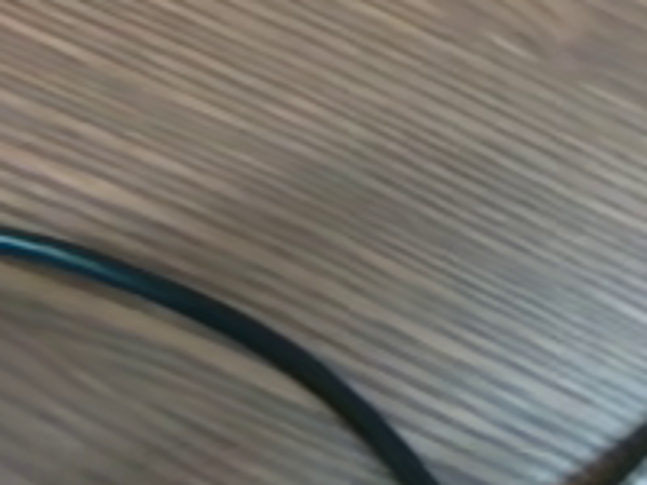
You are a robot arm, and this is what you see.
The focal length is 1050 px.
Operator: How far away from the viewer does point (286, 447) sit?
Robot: 19.6 centimetres
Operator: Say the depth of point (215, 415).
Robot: 19.8 centimetres
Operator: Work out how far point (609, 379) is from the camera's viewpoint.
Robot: 19.6 centimetres
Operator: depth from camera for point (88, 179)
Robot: 21.2 centimetres
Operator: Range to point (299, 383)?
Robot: 19.7 centimetres
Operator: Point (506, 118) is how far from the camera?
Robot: 21.2 centimetres
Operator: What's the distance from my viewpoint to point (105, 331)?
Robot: 20.3 centimetres
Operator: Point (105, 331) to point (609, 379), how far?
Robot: 9.3 centimetres
